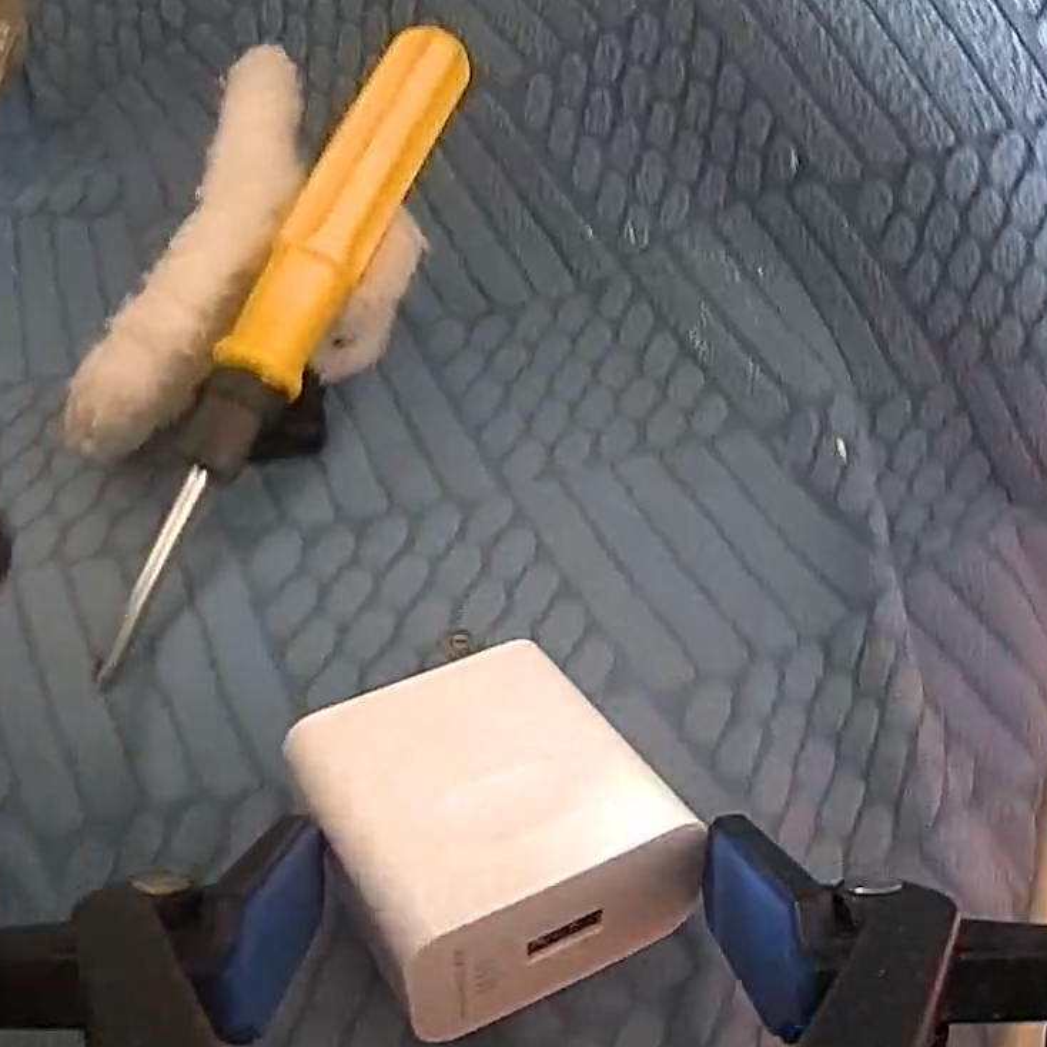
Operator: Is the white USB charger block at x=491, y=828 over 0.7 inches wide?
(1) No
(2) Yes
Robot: (2) Yes
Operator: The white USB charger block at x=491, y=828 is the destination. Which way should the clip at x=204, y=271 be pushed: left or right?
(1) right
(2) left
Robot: (1) right
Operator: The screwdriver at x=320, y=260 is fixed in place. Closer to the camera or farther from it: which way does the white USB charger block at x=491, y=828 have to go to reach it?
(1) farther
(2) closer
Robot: (1) farther
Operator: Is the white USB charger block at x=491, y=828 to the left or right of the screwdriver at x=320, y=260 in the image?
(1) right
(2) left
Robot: (1) right
